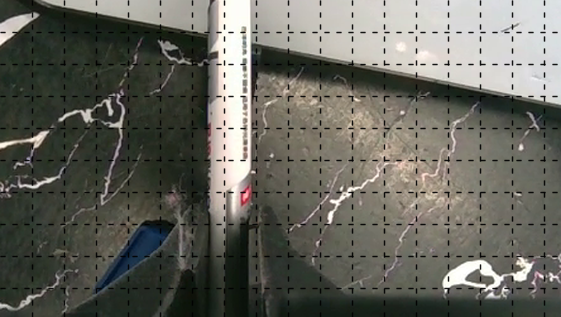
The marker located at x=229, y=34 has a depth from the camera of 4.8 inches.
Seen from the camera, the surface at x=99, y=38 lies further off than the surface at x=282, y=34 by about 1.0 inches.
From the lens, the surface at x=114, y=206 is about 7.8 inches away.
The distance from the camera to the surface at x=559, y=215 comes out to 8.4 inches.
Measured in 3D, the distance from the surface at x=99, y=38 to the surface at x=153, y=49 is 0.8 inches.
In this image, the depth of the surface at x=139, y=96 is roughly 7.7 inches.
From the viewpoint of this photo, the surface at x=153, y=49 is 7.7 inches away.
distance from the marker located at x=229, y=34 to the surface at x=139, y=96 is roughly 3.3 inches
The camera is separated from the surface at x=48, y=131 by 7.6 inches.
